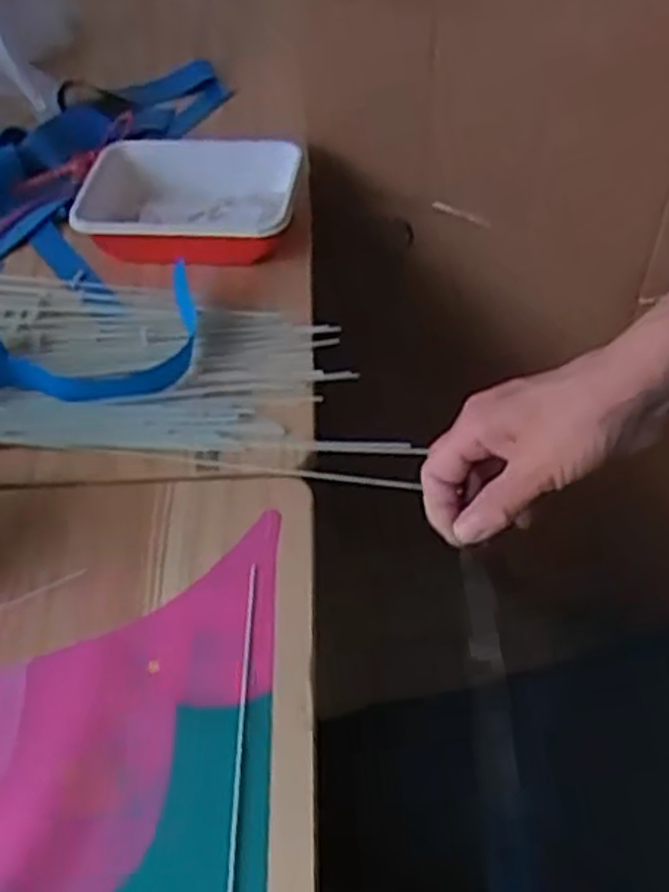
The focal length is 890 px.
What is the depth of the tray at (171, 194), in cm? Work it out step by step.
Edges: (73, 203), (296, 201)
Real size ≈ 17.2 cm
Size in the image = √((296 − 73)² + (203 − 201)²) = 223 px
Distance from the camera = focal length × real size ÷ size in the image = 890 × 17.2 ÷ 223 = 68.6 cm
